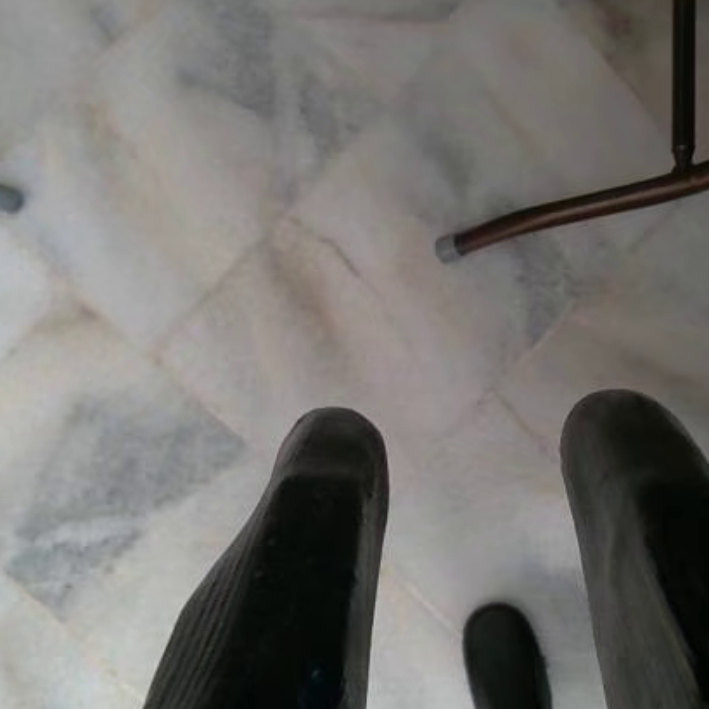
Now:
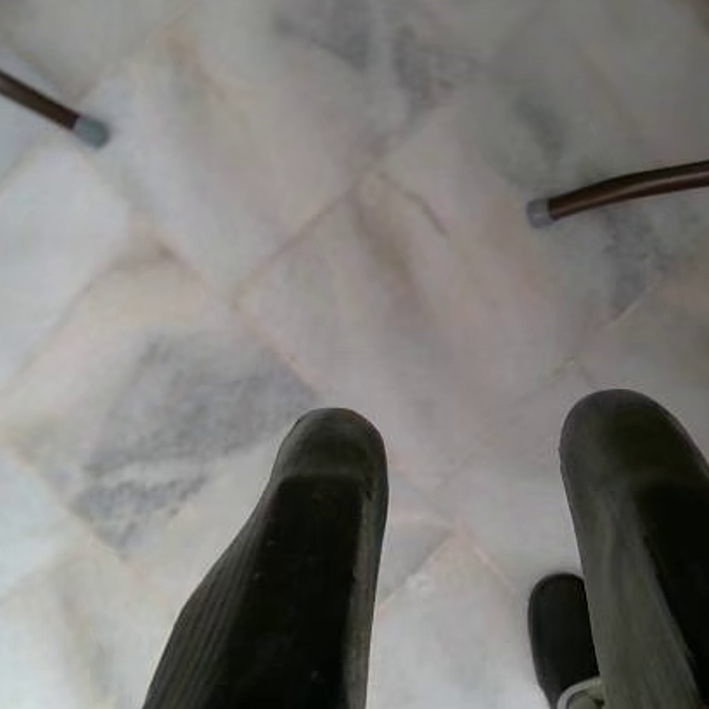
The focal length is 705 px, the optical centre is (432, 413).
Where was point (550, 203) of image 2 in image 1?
[458, 238]
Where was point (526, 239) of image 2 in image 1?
[438, 275]
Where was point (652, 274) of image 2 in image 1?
[564, 300]
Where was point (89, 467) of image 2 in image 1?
[22, 531]
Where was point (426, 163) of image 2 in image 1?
[336, 206]
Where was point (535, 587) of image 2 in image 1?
[467, 619]
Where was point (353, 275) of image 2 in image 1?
[272, 322]
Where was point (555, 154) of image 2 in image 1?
[464, 189]
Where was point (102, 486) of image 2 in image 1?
[37, 549]
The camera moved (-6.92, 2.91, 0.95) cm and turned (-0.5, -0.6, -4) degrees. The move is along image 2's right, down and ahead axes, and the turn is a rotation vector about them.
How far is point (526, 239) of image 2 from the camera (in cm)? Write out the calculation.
In image 1: (438, 275)
Lens distortion: small
Corrected for the turn = (438, 275) rotated by (0.5, 0.6, 4) degrees = (455, 270)
Disparity in x = 455 − 526 = -71 px
Pixels from centre = 455 − 432 = 23 px
Depth = (focal length × move right − pixels from centre × move ahead) ÷ disparity = (705 × (-6.92) − 23 × 0.95) ÷ (-71) = (-4878.6 − 21.85) ÷ (-71) = -4900.45 ÷ (-71) = 69.0 cm
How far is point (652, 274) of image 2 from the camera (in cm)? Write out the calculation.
In image 1: (564, 300)
Lens distortion: small
Corrected for the turn = (564, 300) rotated by (0.5, 0.6, 4) degrees = (580, 303)
Disparity in x = 580 − 652 = -72 px
Pixels from centre = 580 − 432 = 148 px
Depth = (focal length × move right − pixels from centre × move ahead) ÷ disparity = (705 × (-6.92) − 148 × 0.95) ÷ (-72) = (-4878.6 − 140.6) ÷ (-72) = -5019.2 ÷ (-72) = 69.7 cm
